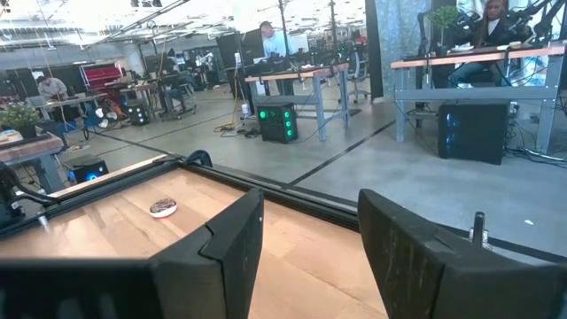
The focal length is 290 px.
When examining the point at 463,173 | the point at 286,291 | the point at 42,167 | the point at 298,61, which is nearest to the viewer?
the point at 286,291

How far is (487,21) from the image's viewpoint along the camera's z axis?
2.53 meters

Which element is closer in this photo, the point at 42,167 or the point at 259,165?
the point at 42,167

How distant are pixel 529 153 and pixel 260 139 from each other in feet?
9.79

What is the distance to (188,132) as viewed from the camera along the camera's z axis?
4.81m

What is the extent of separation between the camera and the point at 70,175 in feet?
8.16

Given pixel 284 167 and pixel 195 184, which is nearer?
pixel 195 184

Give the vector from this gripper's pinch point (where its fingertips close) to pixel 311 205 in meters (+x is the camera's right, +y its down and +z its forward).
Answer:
(0.035, 0.057, 0.356)

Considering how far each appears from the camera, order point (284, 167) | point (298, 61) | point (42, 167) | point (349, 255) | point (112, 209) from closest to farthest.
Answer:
1. point (349, 255)
2. point (112, 209)
3. point (42, 167)
4. point (284, 167)
5. point (298, 61)

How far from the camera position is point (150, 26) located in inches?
192.60

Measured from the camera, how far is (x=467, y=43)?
2652 mm

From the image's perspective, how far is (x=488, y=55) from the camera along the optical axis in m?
2.06

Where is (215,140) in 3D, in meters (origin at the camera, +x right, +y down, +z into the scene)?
(-1.029, -0.272, 4.391)

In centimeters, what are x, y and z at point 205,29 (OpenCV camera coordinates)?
(-137.2, -228.8, 508.3)

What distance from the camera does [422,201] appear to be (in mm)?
2057

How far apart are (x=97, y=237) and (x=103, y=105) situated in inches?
211.94

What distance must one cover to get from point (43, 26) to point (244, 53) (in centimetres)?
321.0

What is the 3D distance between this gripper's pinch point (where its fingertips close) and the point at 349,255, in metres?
0.28

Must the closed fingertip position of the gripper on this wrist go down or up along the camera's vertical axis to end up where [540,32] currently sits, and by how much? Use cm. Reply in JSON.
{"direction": "up", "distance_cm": 106.4}

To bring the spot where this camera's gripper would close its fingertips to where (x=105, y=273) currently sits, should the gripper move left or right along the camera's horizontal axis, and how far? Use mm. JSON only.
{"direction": "left", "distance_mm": 32}

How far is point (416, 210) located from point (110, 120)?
517.2cm

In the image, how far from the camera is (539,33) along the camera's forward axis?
2.37 meters

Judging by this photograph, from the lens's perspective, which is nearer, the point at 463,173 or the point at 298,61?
the point at 463,173

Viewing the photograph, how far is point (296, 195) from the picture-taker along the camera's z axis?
0.50 meters

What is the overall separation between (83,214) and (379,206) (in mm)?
688

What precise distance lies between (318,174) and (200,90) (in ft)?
11.42

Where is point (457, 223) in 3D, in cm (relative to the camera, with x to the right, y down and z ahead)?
(108.0, 40.5, 176.2)
